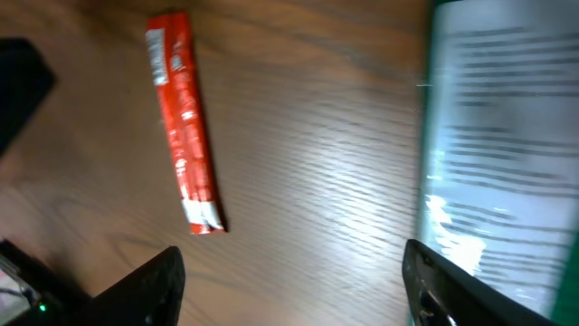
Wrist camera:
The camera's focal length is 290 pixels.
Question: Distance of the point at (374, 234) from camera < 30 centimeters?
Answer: Yes

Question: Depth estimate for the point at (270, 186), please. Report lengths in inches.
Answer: 7.5 inches

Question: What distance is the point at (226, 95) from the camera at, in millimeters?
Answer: 180 millimeters

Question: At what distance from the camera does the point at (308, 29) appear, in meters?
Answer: 0.143 meters

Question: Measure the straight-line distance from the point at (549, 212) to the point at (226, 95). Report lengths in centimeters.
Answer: 16.4 centimeters

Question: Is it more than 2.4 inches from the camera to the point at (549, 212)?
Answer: Yes

